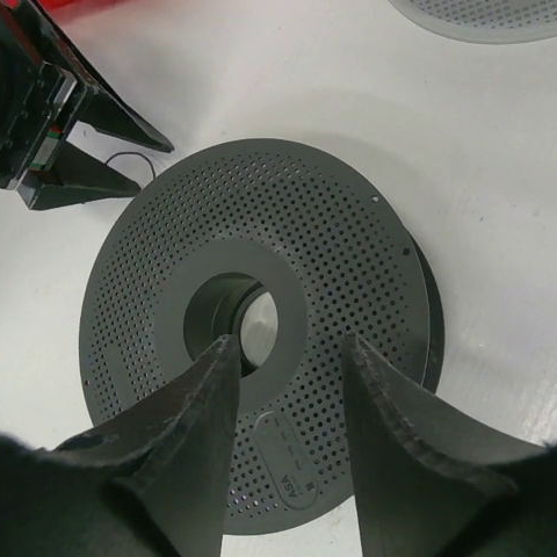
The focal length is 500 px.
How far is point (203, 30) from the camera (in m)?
0.380
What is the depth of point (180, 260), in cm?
26.8
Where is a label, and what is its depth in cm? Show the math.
Pixel: (274, 434)
Edge pixels: (264, 415), (308, 507)
Apparent size = √((308 - 264)² + (507 - 415)²) = 102 px
Real size ≈ 4.4 cm
Distance from the camera = focal length × real size / apparent size = 500 × 4.4 / 102 = 21.6 cm
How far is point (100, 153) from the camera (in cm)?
39.9
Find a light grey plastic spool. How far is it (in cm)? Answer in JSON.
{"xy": [493, 22], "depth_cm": 28.8}
